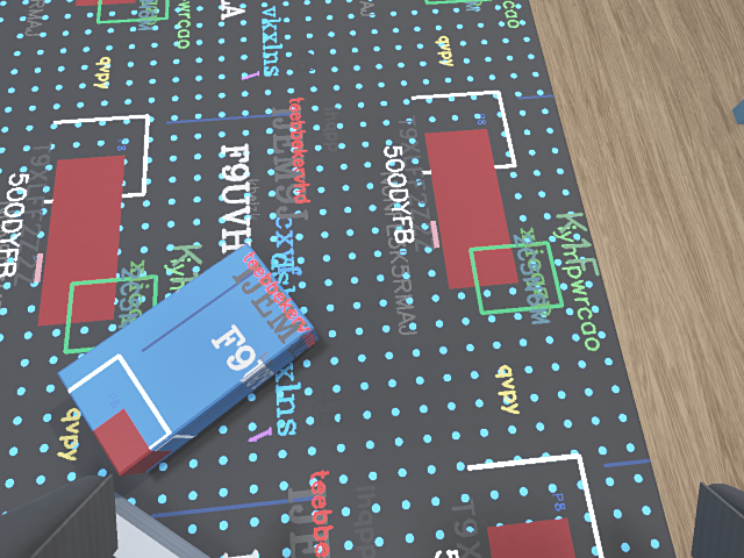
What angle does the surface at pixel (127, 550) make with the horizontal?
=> 0 degrees.
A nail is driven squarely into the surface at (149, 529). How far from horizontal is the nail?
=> 1 degree.
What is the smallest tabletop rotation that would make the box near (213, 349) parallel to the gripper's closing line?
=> 40 degrees.
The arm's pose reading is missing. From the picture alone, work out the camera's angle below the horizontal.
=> 71 degrees.
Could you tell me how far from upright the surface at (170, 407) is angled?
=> 90 degrees.
